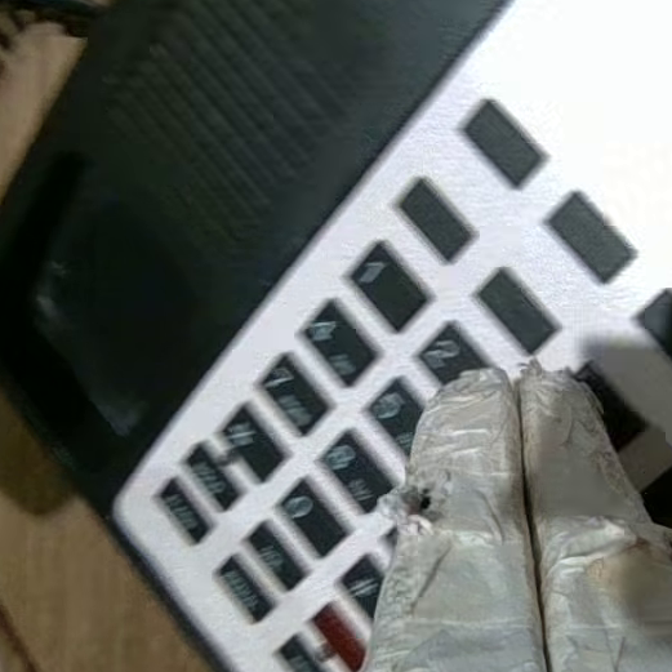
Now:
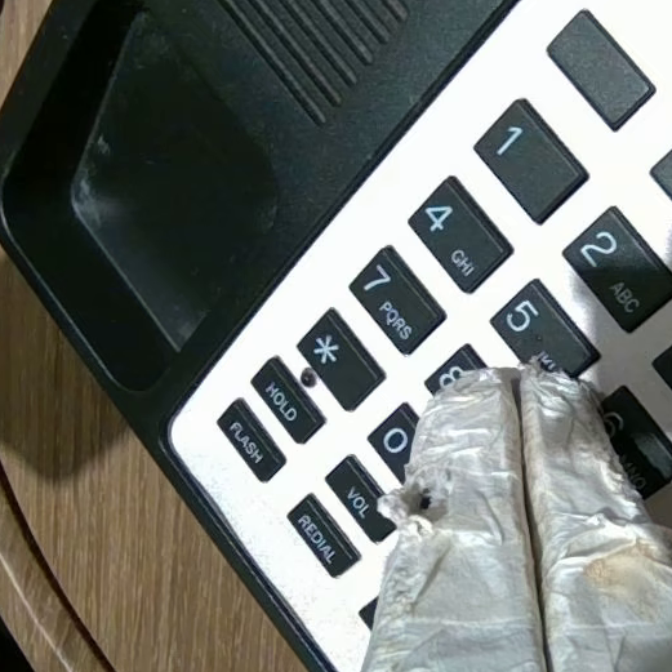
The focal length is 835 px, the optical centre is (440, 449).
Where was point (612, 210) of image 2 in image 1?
[453, 323]
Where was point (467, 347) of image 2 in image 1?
[353, 429]
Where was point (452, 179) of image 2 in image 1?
[334, 300]
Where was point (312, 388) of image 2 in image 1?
[234, 465]
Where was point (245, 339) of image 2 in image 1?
[177, 427]
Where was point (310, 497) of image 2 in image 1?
[235, 555]
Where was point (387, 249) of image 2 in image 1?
[287, 354]
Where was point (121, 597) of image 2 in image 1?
[79, 655]
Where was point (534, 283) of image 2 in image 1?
[399, 379]
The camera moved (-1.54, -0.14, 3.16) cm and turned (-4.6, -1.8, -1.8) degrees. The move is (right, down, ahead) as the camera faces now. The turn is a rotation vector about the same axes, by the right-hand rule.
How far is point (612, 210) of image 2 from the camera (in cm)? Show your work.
Same point in image 1: (453, 323)
Lens distortion: small
With the camera's turn undone = (453, 323) rotated by (4.6, 1.8, 1.8) degrees = (485, 254)
Shift in x = 485 − 612 = -127 px
Pixels from centre = 485 − 440 = 45 px
Depth = (focal length × move right − pixels from centre × move ahead) ÷ shift = (835 × (-1.54) − 45 × 3.16) ÷ (-127) = (-1285.9 − 142.2) ÷ (-127) = -1428.1 ÷ (-127) = 11.2 cm
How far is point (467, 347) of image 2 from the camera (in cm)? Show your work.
Same point in image 1: (353, 429)
Lens distortion: small
With the camera's turn undone = (353, 429) rotated by (4.6, 1.8, 1.8) degrees = (381, 359)
Shift in x = 381 − 467 = -86 px
Pixels from centre = 381 − 440 = -59 px
Depth = (focal length × move right − pixels from centre × move ahead) ÷ shift = (835 × (-1.54) − (-59) × 3.16) ÷ (-86) = (-1285.9 − (-186.44)) ÷ (-86) = -1099.46 ÷ (-86) = 12.8 cm
